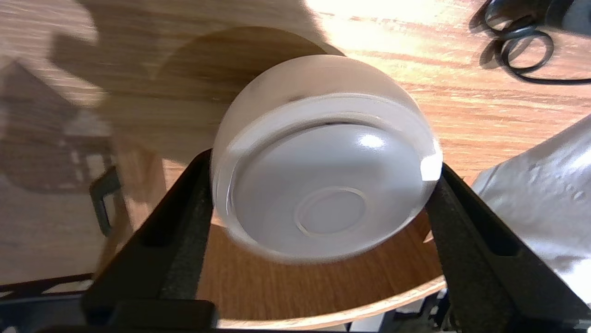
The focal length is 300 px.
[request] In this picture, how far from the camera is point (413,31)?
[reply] ~13.2 cm
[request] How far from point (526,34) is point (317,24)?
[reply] ~9.1 cm
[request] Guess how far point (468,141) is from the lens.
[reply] ~18.0 cm
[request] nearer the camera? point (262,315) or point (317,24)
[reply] point (317,24)
